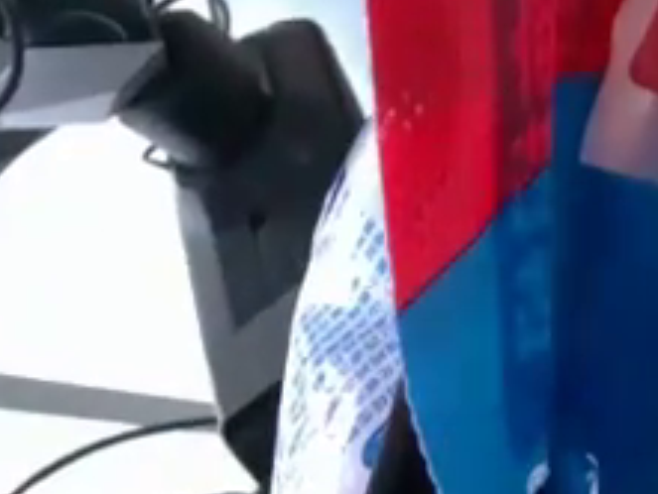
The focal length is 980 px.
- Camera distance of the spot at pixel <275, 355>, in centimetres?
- 57.2 cm
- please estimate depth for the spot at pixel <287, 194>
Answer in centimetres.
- 61.5 cm
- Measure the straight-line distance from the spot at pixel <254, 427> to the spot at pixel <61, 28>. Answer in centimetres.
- 24.3 cm
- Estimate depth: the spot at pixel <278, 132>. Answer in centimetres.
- 63.3 cm
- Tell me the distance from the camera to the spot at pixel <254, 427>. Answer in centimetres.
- 56.6 cm
